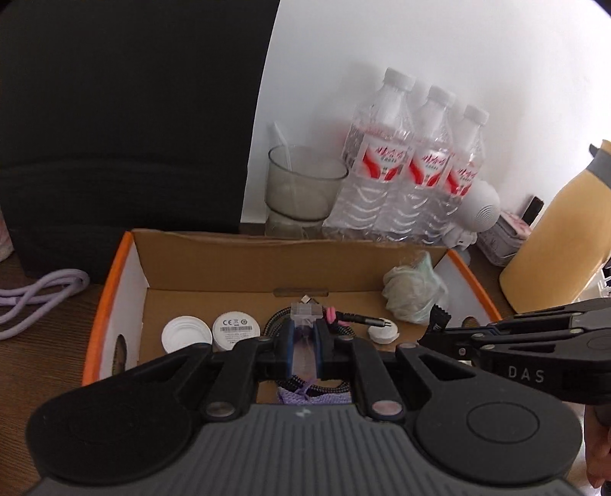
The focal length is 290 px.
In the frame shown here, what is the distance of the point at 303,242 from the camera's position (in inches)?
9.55

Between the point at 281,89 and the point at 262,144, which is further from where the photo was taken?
the point at 262,144

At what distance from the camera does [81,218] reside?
0.625 feet

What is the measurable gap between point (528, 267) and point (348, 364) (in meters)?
0.411

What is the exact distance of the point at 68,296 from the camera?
19.5 centimetres

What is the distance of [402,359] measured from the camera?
84mm

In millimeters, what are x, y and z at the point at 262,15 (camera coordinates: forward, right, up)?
(124, -25, 144)

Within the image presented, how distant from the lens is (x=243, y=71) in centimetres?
14.9

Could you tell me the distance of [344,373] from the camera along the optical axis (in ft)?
0.297

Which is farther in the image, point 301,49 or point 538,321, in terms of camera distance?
point 301,49

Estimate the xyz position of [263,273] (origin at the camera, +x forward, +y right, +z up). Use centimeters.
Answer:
(25.5, -3.7, -1.6)

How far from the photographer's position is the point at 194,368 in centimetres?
7.4

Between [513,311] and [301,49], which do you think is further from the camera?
[513,311]

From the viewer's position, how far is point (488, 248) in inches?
17.75

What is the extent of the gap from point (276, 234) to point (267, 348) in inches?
8.70

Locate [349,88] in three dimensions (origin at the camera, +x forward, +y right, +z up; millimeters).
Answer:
(272, 50, 183)

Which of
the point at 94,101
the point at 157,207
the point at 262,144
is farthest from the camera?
the point at 262,144

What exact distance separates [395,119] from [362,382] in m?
0.273

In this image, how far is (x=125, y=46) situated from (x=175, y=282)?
20.1 cm

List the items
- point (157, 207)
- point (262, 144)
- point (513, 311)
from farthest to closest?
point (513, 311) → point (262, 144) → point (157, 207)

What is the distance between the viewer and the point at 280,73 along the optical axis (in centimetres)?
24.8

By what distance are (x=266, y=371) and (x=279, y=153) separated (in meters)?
0.255

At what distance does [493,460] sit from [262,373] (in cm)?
7.4
